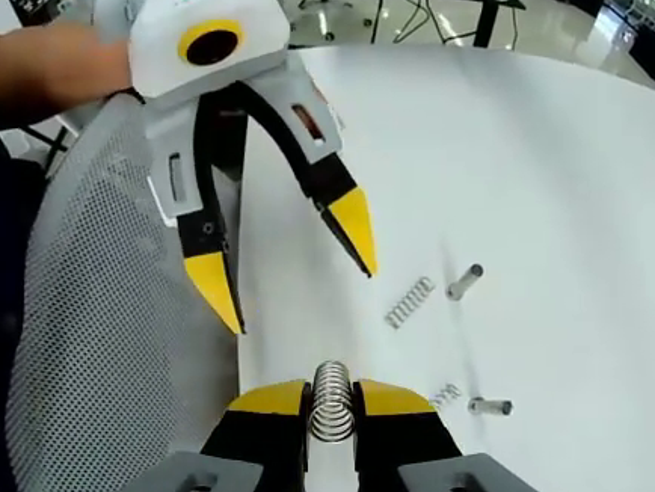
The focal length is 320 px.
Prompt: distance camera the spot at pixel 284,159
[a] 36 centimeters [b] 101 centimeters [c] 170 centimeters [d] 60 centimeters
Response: a

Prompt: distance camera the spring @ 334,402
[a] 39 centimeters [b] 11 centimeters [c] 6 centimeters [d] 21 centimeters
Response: b

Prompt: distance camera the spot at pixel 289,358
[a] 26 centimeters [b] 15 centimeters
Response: a

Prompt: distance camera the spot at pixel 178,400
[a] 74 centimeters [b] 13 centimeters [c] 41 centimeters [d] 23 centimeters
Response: d

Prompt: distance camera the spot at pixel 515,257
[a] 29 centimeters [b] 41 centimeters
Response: a

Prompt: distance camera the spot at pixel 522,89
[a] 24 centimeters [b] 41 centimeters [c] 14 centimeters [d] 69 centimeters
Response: b

